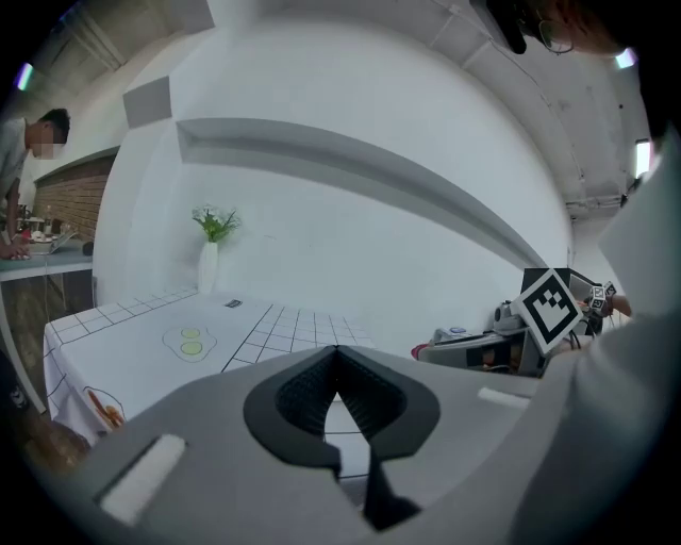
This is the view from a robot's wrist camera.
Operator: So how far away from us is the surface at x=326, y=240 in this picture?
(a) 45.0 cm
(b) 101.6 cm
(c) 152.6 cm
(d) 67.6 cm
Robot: (d) 67.6 cm
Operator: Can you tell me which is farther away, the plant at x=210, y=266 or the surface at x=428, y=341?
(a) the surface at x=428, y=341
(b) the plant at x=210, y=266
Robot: (a) the surface at x=428, y=341
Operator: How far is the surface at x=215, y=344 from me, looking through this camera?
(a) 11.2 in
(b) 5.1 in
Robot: (a) 11.2 in
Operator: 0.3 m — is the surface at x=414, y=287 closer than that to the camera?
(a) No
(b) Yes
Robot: (a) No
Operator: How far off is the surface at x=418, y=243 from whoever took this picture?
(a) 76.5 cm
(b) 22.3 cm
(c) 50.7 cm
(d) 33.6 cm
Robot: (a) 76.5 cm
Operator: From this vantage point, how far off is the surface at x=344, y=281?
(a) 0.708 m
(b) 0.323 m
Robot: (a) 0.708 m
